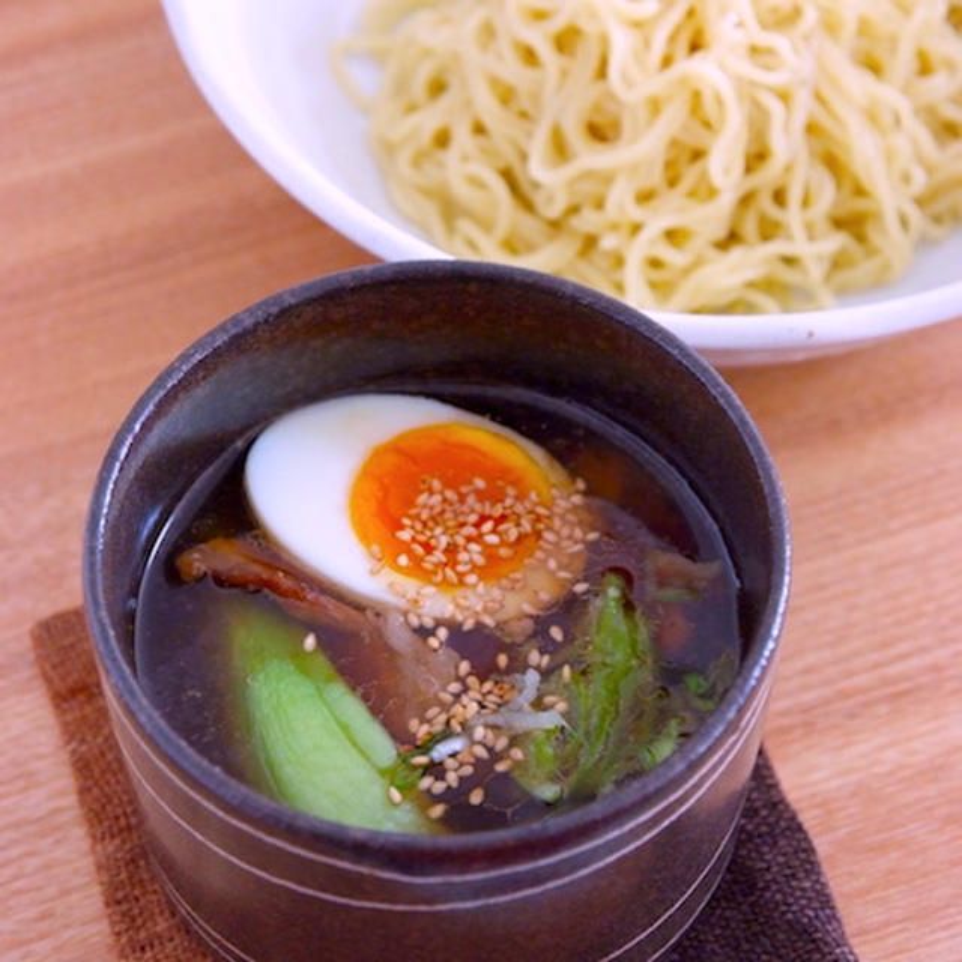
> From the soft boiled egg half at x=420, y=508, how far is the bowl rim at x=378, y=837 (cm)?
About 10 cm
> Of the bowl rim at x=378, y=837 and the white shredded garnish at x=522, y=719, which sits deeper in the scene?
The white shredded garnish
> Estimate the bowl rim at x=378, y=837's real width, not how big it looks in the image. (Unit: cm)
About 10 cm
